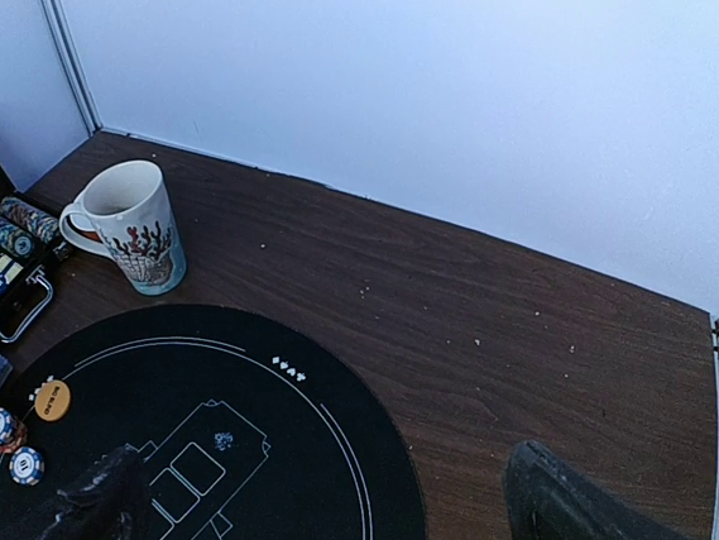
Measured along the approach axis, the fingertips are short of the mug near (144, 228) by 321 mm.
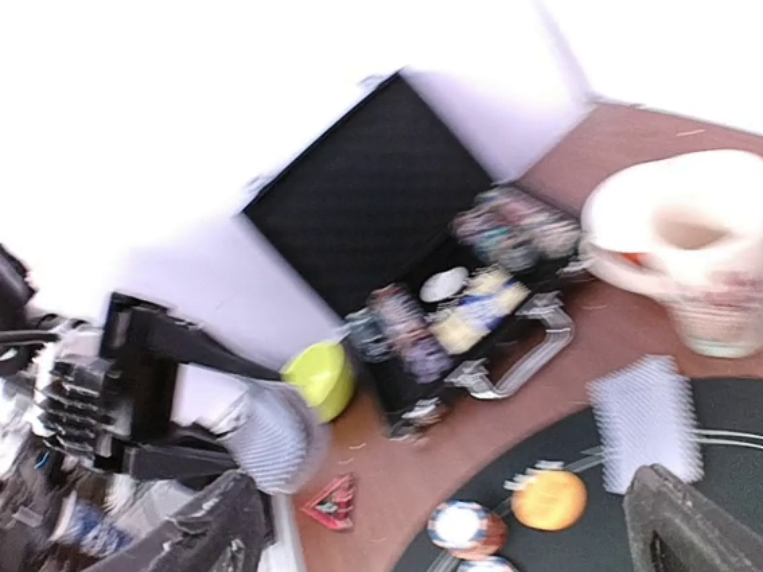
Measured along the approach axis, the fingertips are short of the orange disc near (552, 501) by 148 mm.
